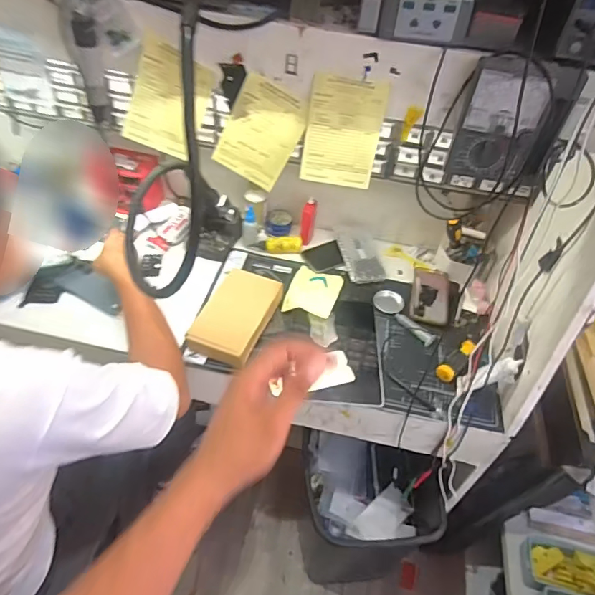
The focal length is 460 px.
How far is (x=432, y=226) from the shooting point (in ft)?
3.547

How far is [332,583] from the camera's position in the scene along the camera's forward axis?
1.249 meters

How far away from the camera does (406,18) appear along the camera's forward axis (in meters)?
0.552

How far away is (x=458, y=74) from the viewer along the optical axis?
58.2 cm

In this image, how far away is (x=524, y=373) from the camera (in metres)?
0.768

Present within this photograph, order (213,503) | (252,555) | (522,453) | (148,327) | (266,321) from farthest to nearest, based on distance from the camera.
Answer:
(252,555)
(522,453)
(266,321)
(148,327)
(213,503)

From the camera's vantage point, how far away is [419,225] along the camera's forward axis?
1.094 metres

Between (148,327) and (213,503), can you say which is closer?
(213,503)

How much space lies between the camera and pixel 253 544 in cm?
132.3

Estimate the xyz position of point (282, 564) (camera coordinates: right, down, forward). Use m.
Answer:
(-0.044, 0.756, 1.292)

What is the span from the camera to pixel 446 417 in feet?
2.610

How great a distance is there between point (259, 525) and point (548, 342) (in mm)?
1013

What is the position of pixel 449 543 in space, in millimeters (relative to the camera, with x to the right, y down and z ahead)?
(430, 695, 1288)

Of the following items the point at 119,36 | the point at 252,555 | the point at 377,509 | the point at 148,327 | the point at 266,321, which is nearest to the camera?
the point at 119,36

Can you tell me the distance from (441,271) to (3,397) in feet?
2.945

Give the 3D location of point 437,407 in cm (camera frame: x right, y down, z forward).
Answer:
(24.9, 19.5, 81.0)

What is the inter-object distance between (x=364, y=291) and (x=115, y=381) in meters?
0.571

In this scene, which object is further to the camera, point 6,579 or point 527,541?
point 527,541

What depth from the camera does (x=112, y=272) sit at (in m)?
0.839

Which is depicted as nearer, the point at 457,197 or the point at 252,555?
the point at 457,197

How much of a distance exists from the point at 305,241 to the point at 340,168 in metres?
0.408

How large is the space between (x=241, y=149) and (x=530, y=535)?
1086 millimetres

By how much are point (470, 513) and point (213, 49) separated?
3.736 ft
